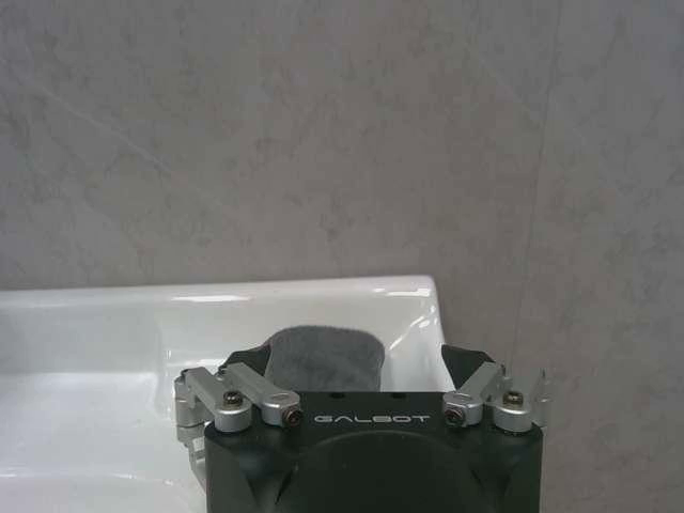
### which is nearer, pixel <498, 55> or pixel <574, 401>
pixel <498, 55>

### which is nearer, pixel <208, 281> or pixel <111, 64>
pixel <111, 64>

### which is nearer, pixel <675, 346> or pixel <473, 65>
pixel <473, 65>

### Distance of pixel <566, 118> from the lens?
about 295 mm

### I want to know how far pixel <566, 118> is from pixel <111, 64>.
about 319 mm

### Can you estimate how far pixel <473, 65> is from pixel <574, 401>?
about 323 mm

